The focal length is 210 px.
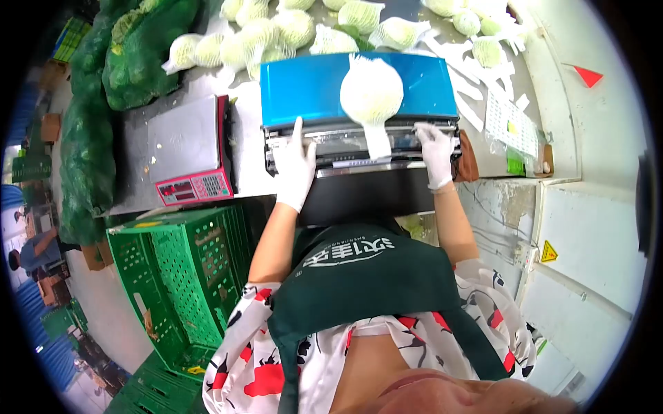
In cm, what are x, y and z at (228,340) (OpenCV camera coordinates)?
(-12.2, 16.8, 20.4)

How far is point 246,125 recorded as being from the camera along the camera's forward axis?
59.3 centimetres

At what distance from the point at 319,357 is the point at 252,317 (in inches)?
4.73

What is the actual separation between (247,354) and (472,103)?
901 mm

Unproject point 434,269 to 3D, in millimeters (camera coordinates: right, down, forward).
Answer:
(141, 83, 245)

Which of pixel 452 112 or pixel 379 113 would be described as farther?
pixel 452 112

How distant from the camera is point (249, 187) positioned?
0.636 metres

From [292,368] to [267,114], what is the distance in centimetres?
47.2

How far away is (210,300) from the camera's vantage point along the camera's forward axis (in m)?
0.423

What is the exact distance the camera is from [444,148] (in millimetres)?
368

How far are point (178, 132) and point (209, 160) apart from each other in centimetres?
15.2

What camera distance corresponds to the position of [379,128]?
402 mm

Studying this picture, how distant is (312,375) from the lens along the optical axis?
0.162 metres

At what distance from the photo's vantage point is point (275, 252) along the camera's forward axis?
387 millimetres

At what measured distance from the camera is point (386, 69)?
33.5 cm

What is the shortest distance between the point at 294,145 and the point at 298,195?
100mm

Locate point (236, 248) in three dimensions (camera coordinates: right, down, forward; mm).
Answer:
(-280, 130, 602)

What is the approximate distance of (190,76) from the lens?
548 millimetres

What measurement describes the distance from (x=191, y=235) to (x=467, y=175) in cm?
80.2
